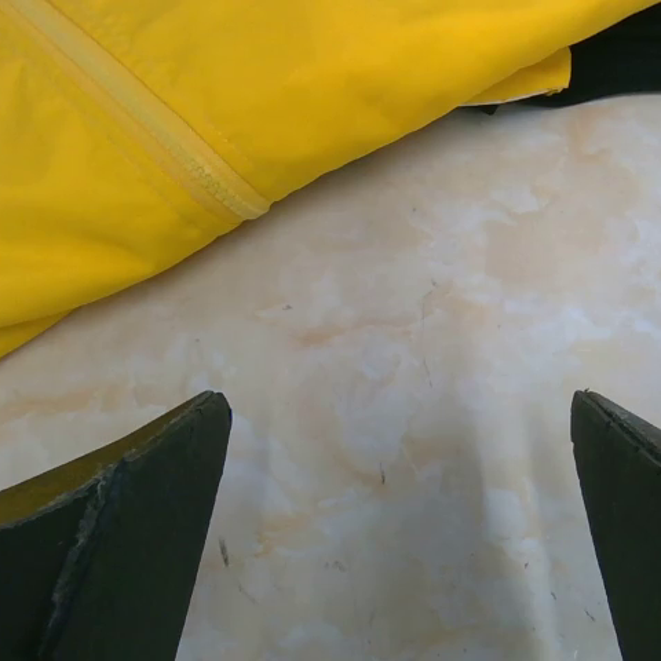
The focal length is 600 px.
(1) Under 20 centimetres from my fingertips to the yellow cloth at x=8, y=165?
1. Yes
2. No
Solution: 1
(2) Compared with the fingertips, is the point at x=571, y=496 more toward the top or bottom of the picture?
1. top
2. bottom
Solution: 2
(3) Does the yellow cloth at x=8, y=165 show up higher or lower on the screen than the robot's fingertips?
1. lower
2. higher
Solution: 2
